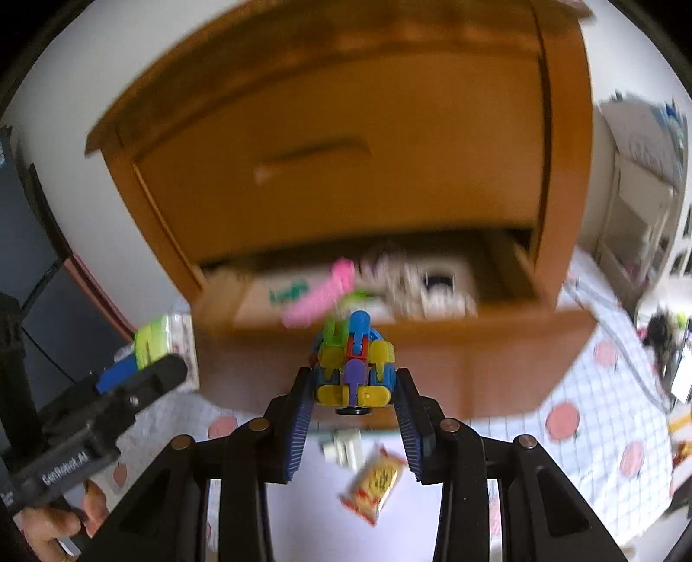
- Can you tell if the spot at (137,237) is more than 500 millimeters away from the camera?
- yes
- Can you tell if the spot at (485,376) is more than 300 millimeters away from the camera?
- no
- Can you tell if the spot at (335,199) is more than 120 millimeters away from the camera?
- yes
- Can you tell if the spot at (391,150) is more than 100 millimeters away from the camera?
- yes
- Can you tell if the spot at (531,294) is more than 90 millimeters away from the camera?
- yes
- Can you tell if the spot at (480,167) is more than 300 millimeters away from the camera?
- no
